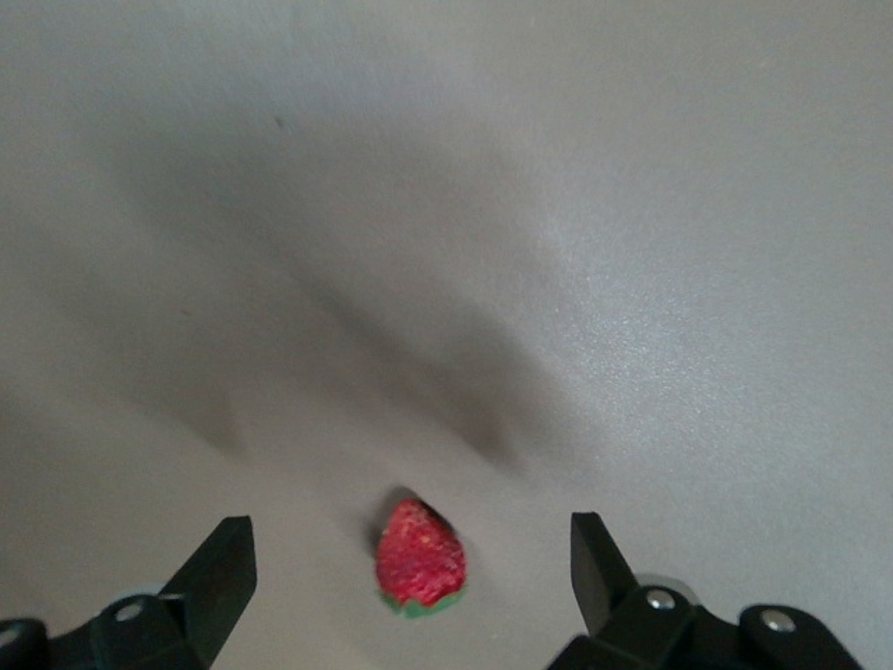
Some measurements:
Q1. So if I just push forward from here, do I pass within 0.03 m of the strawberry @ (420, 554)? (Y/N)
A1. Y

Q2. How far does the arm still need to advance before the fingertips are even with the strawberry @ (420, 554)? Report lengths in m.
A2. 0.013 m

